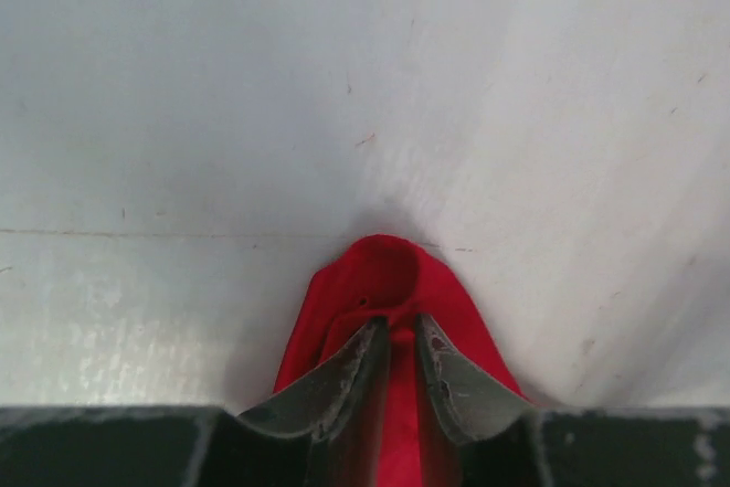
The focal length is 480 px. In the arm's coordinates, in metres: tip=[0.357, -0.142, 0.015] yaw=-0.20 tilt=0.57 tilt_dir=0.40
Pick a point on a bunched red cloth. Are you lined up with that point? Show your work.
Bunched red cloth: pixel (387, 271)
Spot straight below the gripper: (390, 323)
Offset right in the picture: about -0.001 m
Offset up in the picture: about 0.018 m
Picture right, in the arm's axes = (cos(yaw), sin(yaw)) = (cos(-0.20), sin(-0.20)) = (0.980, -0.199)
Picture up, in the arm's axes = (-sin(yaw), cos(yaw)) = (0.199, 0.980)
Move = offset right * picture right + offset up * picture up = -0.001 * (0.980, -0.199) + 0.018 * (0.199, 0.980) = (0.003, 0.018) m
Target = tip + move = (0.357, -0.142) + (0.003, 0.018) = (0.360, -0.124) m
Length of the move = sqrt(0.003^2 + 0.018^2) = 0.018 m
Lined up (within 0.02 m)? 0.018 < 0.02, so yes
